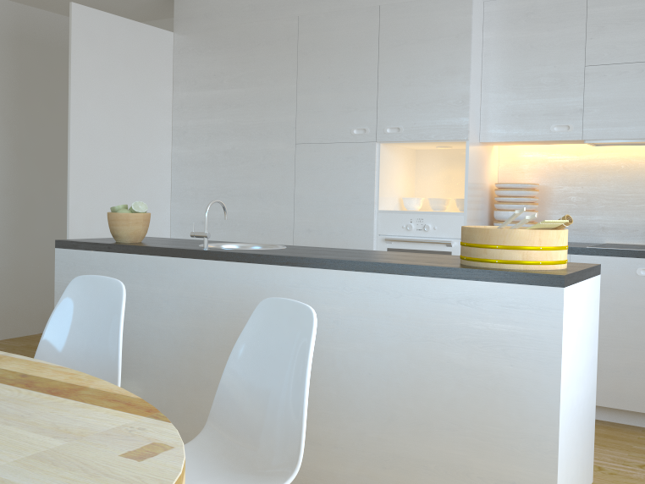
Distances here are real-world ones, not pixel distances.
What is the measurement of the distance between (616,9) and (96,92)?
10.6 feet

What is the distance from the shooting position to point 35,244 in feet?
20.3

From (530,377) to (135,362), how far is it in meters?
1.77

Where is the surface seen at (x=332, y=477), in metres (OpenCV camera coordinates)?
(0.04, 0.89, 2.86)

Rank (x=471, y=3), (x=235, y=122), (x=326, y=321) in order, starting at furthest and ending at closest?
(x=235, y=122)
(x=471, y=3)
(x=326, y=321)

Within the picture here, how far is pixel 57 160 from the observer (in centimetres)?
632

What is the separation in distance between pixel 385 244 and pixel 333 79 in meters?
1.13

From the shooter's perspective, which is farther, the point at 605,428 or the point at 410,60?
the point at 410,60

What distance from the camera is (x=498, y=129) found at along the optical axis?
4520 mm

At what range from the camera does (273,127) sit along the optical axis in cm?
510

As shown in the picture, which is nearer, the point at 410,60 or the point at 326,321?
the point at 326,321

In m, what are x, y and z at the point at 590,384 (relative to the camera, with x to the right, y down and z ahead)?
(1.00, 0.53, 2.84)

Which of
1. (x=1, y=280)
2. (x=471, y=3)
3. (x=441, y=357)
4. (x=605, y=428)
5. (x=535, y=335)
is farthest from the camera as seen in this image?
(x=1, y=280)

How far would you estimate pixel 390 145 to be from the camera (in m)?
4.84

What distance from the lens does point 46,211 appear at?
626 centimetres

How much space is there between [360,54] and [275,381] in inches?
125

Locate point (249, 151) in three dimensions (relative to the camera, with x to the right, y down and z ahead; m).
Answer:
(-0.51, -0.64, 5.21)

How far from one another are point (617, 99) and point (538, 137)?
467mm

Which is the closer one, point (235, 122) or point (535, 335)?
point (535, 335)

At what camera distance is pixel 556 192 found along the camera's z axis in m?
4.74

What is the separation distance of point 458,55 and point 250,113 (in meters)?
1.53

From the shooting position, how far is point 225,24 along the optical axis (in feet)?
17.3

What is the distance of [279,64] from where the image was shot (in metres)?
5.06
